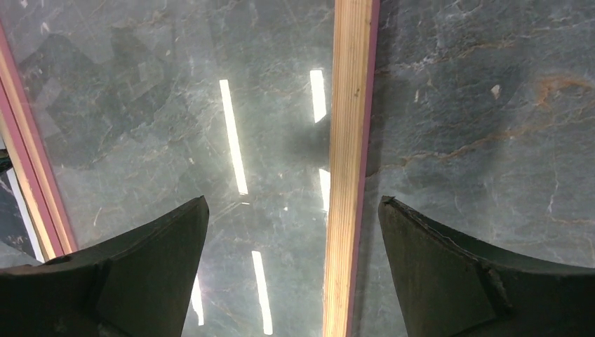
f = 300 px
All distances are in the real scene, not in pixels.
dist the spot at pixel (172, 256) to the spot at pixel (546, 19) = 17.0 cm.
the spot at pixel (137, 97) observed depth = 22.3 cm.
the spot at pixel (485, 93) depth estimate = 13.6 cm.
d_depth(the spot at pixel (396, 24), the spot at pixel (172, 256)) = 3.4 cm.
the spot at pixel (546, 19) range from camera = 12.0 cm.
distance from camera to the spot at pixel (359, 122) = 15.9 cm.
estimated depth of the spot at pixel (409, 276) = 11.0 cm.
